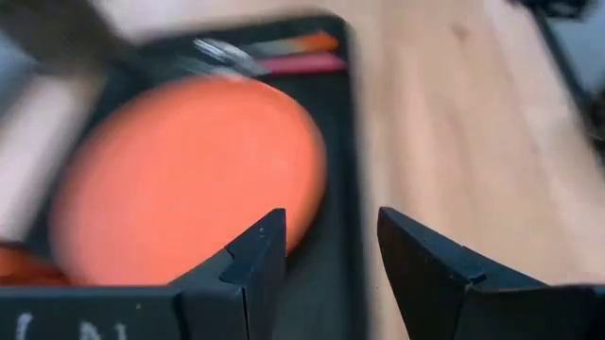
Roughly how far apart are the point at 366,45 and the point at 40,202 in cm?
42.0

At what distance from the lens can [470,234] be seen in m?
0.25

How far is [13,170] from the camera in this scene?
359 millimetres

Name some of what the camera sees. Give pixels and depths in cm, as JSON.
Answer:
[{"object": "plate", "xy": [180, 175], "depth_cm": 31.7}]

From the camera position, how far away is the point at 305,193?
261mm

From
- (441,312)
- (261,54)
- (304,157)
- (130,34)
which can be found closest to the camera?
(441,312)

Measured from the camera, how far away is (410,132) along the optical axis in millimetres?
313

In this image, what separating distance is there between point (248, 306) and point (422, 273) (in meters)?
0.04

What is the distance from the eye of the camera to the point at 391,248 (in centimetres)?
9.2

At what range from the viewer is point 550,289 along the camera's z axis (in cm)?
4.0

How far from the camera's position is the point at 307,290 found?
24.4cm

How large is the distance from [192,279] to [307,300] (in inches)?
7.82

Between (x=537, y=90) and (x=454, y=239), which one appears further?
(x=537, y=90)

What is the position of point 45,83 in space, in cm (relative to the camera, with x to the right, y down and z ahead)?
(-37.4, -13.0, 43.6)

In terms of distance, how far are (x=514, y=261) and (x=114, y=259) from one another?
0.33 m

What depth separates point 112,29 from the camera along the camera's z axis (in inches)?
19.01

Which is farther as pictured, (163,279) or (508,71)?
(508,71)

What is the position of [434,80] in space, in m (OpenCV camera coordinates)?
(0.146, -0.104, 0.343)
